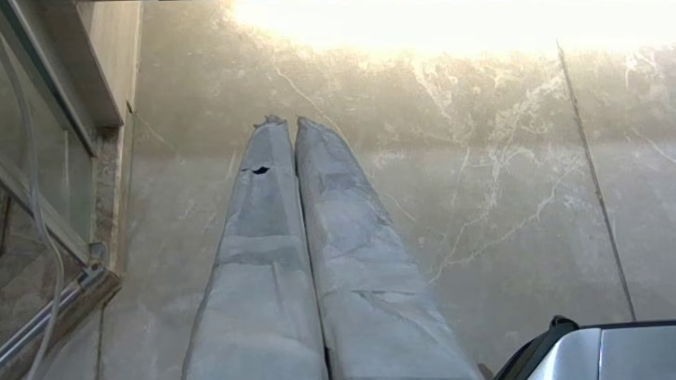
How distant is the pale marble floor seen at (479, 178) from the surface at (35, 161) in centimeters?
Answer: 48.5
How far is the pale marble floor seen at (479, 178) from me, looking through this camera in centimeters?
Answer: 71.2
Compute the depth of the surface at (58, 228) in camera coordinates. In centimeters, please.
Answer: 47.4
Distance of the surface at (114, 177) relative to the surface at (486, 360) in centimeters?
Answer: 43.0
